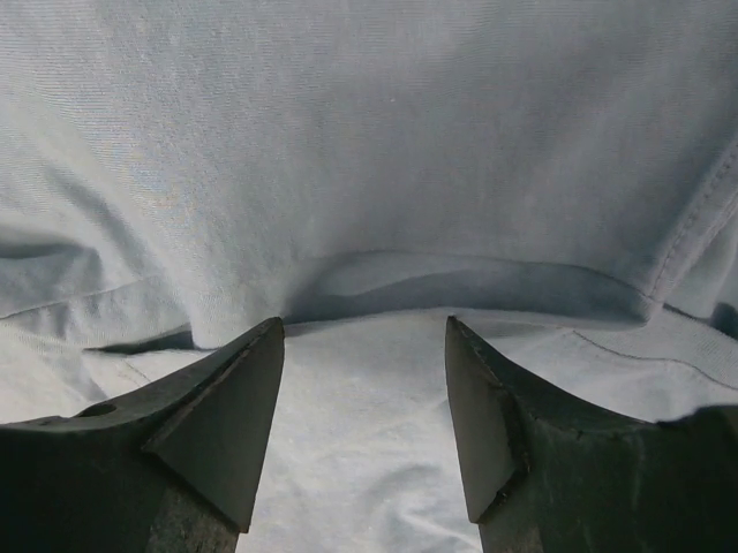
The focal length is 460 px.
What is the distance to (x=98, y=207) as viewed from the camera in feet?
0.481

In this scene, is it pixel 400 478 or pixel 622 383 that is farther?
pixel 400 478

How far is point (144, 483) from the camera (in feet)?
0.206

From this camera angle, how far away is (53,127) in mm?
130

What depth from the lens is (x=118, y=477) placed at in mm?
57

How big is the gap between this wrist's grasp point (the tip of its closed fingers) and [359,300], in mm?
12

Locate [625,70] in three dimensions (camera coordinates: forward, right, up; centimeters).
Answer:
(11.4, 6.3, 5.2)

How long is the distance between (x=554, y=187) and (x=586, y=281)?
35mm

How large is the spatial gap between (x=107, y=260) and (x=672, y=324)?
0.666 ft

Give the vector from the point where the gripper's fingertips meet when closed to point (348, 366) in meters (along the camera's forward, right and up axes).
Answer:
(0.025, -0.006, -0.017)

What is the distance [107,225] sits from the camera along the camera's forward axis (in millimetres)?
150

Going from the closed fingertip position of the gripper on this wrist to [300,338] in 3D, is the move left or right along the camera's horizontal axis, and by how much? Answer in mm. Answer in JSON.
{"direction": "left", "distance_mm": 23}

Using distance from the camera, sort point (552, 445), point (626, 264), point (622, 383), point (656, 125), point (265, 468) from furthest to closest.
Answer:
point (265, 468) → point (622, 383) → point (626, 264) → point (656, 125) → point (552, 445)

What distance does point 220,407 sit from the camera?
91 millimetres

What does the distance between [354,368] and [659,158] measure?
12.1 cm

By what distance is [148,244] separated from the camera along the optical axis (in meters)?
0.153

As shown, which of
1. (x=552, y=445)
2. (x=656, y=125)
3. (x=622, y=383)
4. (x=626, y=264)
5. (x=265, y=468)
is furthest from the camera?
(x=265, y=468)

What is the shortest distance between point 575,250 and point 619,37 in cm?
6.0

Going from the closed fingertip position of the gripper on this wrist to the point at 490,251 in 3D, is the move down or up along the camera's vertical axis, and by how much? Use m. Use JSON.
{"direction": "up", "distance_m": 0.026}

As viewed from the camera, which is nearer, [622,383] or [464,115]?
[464,115]

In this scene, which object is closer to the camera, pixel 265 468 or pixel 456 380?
pixel 456 380

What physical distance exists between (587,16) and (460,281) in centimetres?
8.1

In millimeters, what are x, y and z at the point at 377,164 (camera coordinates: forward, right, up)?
(132, 0, 32)

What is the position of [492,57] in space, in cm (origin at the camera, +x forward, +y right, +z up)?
(11.5, 2.9, 5.6)

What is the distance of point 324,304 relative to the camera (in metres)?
0.159

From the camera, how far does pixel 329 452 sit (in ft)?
0.697
